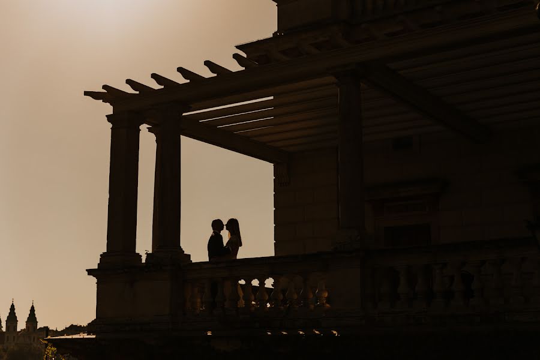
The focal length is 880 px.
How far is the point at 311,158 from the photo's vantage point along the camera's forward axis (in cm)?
1914

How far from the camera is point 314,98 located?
15445 millimetres

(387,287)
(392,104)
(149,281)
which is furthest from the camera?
(392,104)

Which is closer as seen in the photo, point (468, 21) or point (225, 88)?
point (468, 21)

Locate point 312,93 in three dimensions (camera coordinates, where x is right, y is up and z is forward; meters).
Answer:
(0.74, 1.48, 15.13)

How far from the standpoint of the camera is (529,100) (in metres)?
15.6

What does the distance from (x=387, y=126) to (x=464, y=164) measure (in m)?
1.69

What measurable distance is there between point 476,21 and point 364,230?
3.15 metres

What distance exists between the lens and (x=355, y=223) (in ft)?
39.4

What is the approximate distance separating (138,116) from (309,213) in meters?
5.57

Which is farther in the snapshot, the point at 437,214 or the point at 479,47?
the point at 437,214

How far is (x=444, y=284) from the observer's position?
11023mm

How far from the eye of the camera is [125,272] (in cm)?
1381

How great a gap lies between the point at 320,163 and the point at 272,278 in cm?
689

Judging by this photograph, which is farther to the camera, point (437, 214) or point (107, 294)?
point (437, 214)

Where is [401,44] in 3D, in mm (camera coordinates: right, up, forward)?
(1802, 1859, 12070)

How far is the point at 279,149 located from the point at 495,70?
625 cm

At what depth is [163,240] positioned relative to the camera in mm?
13633

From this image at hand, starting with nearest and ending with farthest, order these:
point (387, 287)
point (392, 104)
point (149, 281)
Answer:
point (387, 287) → point (149, 281) → point (392, 104)

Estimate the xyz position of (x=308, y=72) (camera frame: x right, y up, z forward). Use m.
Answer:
(0.57, 1.57, 12.83)

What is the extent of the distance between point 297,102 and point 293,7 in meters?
4.33

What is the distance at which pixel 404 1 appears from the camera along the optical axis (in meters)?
17.8

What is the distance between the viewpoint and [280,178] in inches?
765
